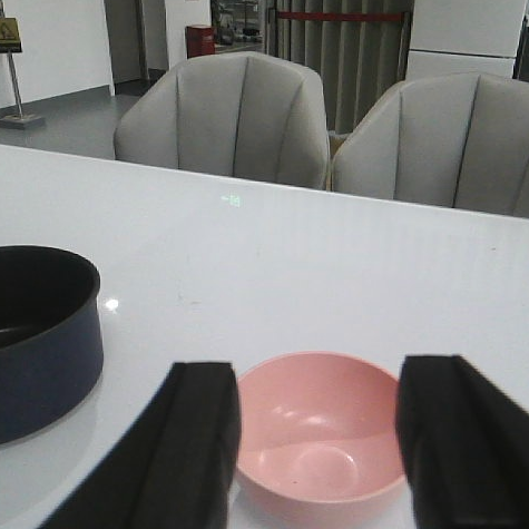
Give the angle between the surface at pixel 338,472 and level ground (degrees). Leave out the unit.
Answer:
6
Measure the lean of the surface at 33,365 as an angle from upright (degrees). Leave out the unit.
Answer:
9
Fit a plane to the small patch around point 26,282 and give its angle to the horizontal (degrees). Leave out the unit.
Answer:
89
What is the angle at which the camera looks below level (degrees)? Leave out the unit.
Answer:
28
